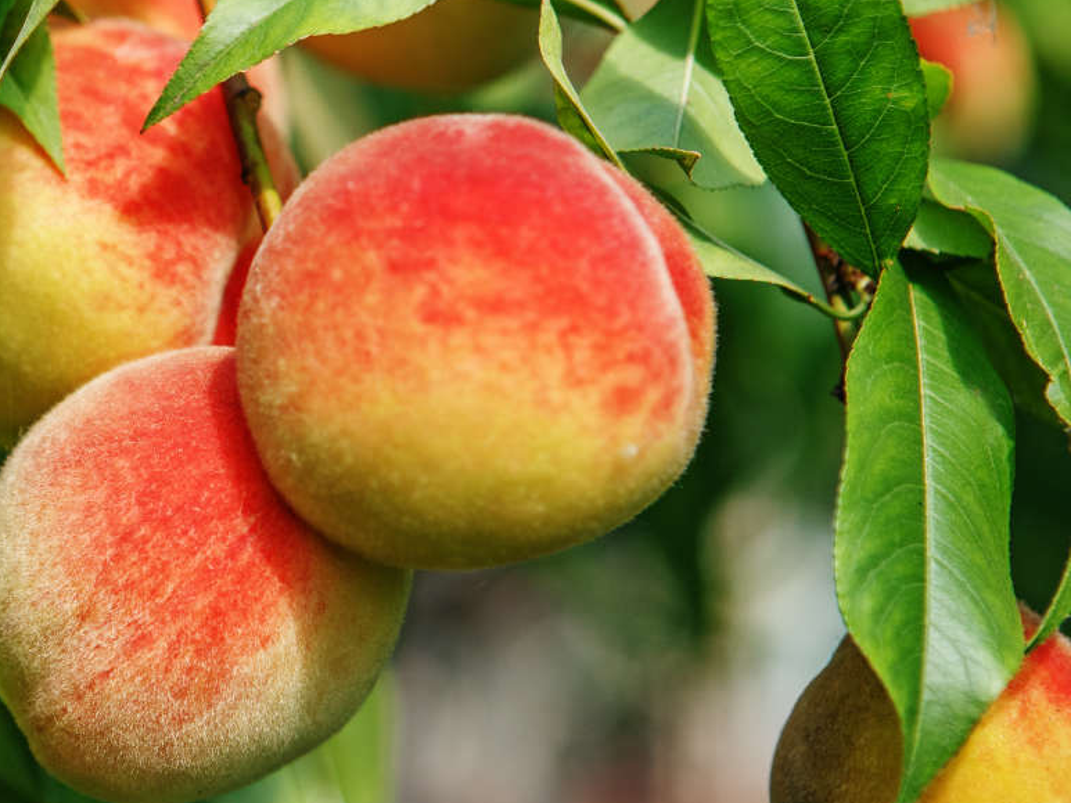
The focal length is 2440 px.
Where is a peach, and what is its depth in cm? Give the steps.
Position in the image: (473, 345)
Opposite edges: (239, 366), (711, 319)
Size in the image = √((711 - 239)² + (366 - 319)²) = 474 px
Real size ≈ 6.7 cm
Depth = focal length × real size / size in the image = 2440 × 6.7 / 474 = 34.5 cm
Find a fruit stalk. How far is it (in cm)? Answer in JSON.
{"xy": [236, 83], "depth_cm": 40.7}
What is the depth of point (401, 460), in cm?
34.2
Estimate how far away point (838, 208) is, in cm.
37.5
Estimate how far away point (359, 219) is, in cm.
35.0
